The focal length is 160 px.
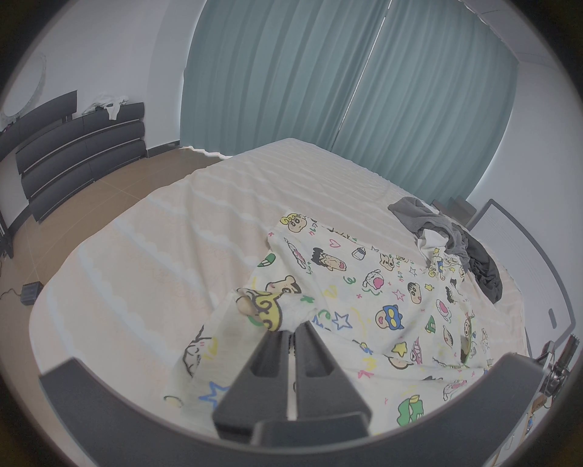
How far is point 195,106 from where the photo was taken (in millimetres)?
1184

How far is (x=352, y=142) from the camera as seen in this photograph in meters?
1.209

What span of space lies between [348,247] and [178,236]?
0.282m

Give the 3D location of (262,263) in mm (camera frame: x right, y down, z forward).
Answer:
(-37, 38, 197)

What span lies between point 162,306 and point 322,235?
26.1cm

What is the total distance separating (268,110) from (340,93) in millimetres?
642

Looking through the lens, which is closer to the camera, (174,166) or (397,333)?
(397,333)

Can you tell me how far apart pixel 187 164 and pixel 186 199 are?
56.81 inches

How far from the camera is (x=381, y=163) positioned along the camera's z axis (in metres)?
1.252

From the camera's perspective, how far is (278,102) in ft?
3.708

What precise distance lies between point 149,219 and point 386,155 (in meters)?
1.622

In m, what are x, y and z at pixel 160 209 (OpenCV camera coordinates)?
(-0.218, -0.040, 0.215)

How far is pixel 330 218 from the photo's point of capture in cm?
34.7

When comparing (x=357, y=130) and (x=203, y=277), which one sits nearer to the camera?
(x=203, y=277)

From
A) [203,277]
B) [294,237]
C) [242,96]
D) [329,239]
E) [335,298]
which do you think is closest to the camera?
[203,277]

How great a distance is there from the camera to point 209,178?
13.08 inches

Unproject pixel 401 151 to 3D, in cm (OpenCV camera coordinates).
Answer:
(99.4, -74.0, 113.7)

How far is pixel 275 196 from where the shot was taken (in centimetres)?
34.7

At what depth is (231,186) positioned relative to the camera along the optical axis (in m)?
0.330

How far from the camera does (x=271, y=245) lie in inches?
8.71

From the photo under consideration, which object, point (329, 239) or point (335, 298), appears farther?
point (329, 239)

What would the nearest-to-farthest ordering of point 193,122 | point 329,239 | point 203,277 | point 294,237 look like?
point 203,277
point 294,237
point 329,239
point 193,122

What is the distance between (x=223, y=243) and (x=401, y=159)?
1625 mm
